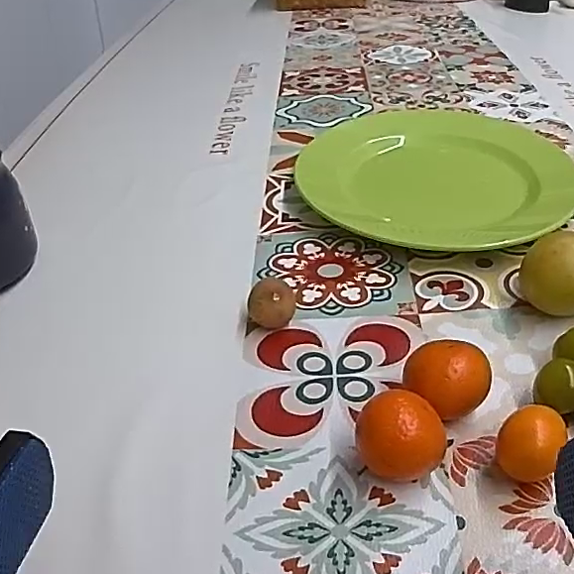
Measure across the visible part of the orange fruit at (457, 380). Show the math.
Physical size ≈ 3.9 cm
Opposite edges: (419, 348), (482, 401)
Size in the image = √((482 - 419)² + (401 - 348)²) = 82 px
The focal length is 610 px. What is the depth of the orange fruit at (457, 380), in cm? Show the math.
Distance from the camera = focal length × physical size / size in the image = 610 × 3.9 / 82 = 29.0 cm
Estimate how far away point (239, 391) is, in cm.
31.2
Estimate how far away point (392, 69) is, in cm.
70.9
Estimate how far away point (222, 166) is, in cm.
52.3
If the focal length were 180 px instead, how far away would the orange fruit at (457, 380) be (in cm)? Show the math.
Distance from the camera = focal length × physical size / size in the image = 180 × 3.9 / 82 = 8.6 cm
